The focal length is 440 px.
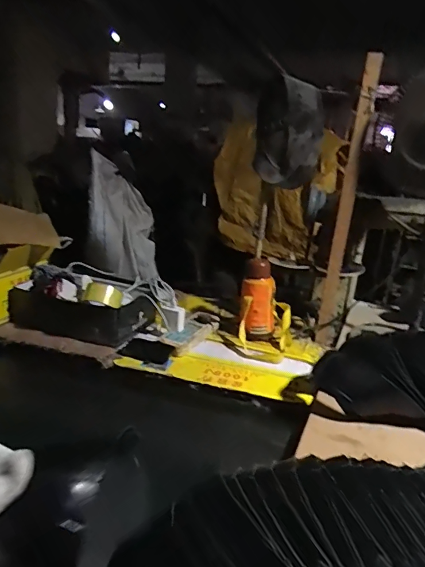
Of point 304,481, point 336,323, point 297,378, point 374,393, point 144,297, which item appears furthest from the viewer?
point 336,323

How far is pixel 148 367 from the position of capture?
0.988m

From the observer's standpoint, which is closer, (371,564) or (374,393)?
(371,564)

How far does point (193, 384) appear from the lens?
0.945m

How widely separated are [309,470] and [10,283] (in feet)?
3.048

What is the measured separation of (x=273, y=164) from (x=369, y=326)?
1.658 feet

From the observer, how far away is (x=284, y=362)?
3.386ft

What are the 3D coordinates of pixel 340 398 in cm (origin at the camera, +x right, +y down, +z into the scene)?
(23.7, 21.3, 81.9)

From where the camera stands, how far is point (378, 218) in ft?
4.308

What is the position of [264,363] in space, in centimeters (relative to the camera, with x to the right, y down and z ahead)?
(12.0, 18.3, 102.1)

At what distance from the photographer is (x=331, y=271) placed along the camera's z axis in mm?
1147

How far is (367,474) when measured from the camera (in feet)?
1.473

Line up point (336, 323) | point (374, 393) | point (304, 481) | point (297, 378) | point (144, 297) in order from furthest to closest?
1. point (336, 323)
2. point (144, 297)
3. point (297, 378)
4. point (374, 393)
5. point (304, 481)

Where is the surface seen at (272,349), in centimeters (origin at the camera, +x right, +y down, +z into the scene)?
(14.7, 16.1, 108.8)

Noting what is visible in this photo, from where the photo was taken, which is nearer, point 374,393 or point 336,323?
point 374,393

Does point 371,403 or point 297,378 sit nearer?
point 371,403

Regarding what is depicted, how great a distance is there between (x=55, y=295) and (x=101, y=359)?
0.615ft

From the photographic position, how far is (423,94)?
1.005 metres

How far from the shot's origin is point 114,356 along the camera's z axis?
1024 millimetres

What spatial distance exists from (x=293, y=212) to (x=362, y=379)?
169.2cm

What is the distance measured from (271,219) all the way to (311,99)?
1.436 meters

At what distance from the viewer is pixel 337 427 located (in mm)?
810

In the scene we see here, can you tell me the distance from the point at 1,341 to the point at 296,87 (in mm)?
914
